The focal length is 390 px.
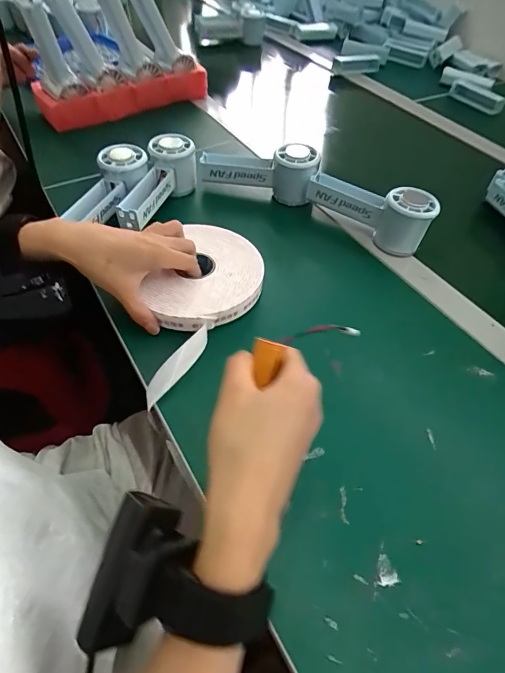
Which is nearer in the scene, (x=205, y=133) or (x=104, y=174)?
(x=104, y=174)

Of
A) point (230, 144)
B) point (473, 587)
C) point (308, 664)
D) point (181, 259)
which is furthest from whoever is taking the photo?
point (230, 144)

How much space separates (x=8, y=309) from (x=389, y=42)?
1.06 m

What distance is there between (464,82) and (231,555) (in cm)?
97.6

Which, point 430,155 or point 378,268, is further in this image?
point 430,155

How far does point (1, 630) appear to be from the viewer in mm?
181

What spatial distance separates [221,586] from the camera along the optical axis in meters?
0.18

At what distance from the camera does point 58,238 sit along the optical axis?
326 mm

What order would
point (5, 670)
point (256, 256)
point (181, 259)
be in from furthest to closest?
1. point (256, 256)
2. point (181, 259)
3. point (5, 670)

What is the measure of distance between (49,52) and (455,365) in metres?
0.65

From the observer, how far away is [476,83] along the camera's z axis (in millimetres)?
792

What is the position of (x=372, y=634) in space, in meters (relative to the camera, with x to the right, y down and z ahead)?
(0.073, 0.182, 0.241)

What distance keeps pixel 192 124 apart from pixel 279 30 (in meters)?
0.50

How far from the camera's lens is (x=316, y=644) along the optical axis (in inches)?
9.29

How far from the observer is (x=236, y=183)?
52.1 centimetres

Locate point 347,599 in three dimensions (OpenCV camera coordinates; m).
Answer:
(0.061, 0.168, 0.251)

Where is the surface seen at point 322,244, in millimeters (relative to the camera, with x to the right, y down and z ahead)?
(84, -110, 468)

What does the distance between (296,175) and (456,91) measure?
0.54 meters

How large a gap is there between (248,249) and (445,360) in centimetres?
22.7

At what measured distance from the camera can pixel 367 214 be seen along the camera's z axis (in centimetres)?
46.6

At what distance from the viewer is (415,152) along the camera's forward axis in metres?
0.76

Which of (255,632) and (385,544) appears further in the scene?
(385,544)

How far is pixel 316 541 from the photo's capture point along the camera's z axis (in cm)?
27.0
